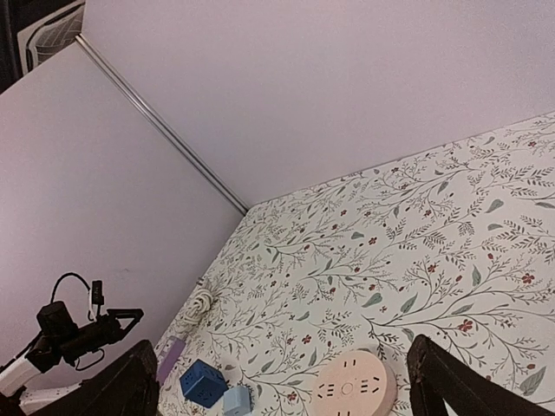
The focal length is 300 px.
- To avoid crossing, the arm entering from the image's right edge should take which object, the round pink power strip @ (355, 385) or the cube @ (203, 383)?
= the round pink power strip
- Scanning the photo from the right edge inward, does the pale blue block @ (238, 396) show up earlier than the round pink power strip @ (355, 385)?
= no
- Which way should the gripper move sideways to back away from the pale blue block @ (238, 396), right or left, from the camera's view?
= right
